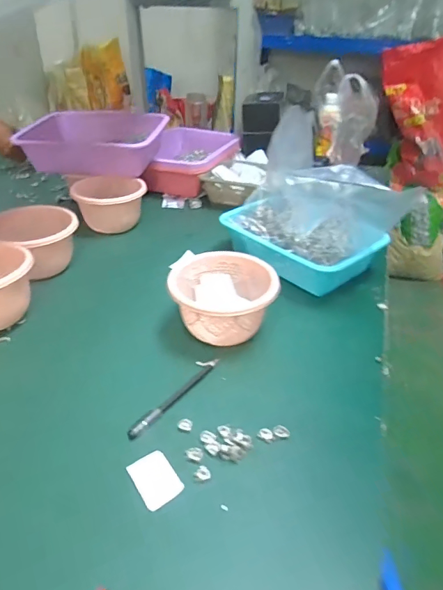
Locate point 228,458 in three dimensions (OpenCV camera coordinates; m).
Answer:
(0.007, 0.172, 0.434)

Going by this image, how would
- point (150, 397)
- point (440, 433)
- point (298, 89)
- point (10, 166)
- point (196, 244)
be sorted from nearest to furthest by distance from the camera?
point (150, 397), point (196, 244), point (10, 166), point (440, 433), point (298, 89)

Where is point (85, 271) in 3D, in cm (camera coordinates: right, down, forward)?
(-24.4, -4.2, 73.9)

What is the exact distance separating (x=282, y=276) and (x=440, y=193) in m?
1.55

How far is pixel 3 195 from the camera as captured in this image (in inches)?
39.17

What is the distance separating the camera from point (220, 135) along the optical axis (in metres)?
1.14

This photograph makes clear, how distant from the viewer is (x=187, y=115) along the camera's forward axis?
1384 millimetres

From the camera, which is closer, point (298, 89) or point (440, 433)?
point (440, 433)

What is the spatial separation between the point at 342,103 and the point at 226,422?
0.90 meters

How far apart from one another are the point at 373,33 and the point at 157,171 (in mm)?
1604

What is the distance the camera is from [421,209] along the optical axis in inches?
74.88

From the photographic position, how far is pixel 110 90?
2.35 metres

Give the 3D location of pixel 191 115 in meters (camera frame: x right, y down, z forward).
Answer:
(-0.102, -0.604, 1.391)

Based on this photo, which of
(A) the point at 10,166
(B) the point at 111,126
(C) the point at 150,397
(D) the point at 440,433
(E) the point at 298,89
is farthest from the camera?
(E) the point at 298,89

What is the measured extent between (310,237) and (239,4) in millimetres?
679

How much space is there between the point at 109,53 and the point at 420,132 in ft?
5.26

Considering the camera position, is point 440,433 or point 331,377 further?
point 440,433

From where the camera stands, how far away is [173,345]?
22.51 inches

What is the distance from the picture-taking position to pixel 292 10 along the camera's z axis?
1937 mm

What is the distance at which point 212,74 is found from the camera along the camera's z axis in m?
2.26

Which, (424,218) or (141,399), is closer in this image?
(141,399)

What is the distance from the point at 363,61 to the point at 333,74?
92.7 centimetres

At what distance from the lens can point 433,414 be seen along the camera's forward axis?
1.42m
